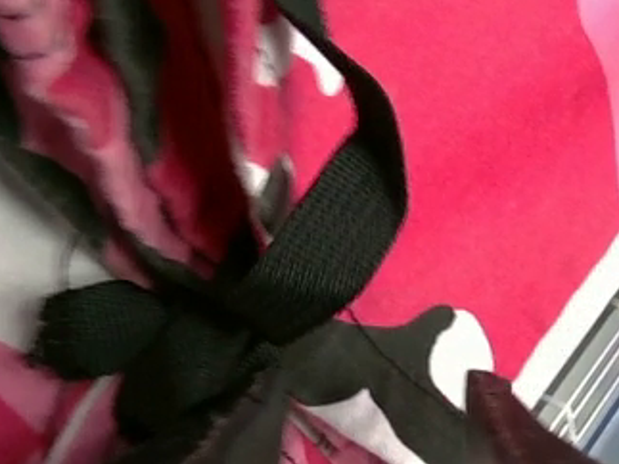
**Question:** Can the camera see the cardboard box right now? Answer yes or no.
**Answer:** No

